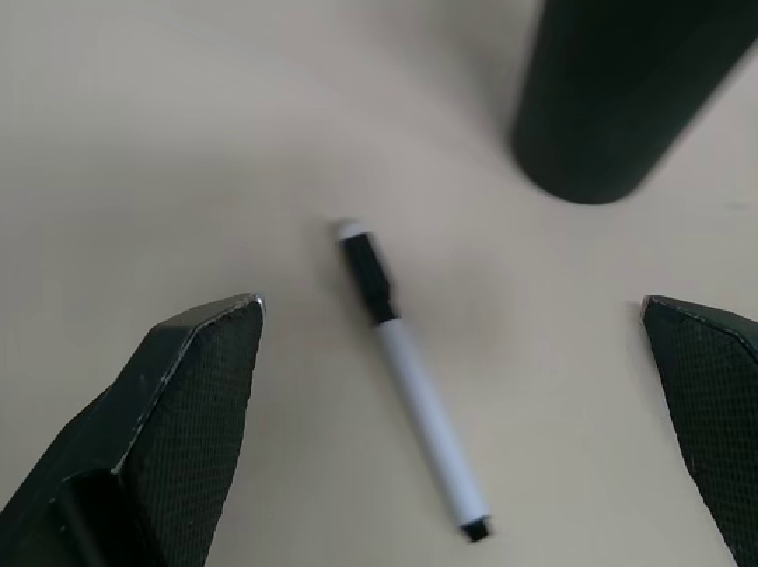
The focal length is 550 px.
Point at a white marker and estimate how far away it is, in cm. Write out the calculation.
Position in the image: (456, 479)
Edge pixels: (344, 223), (482, 537)
Span in pixels = sqrt((482 - 344)^2 + (537 - 223)^2) = 343 px
Physical span: about 11.2 cm
Depth = focal length * physical span / span in pixels = 550 * 11.2 / 343 = 18.0 cm
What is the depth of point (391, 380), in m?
0.183
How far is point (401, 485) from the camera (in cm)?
16.6
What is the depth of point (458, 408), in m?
0.180
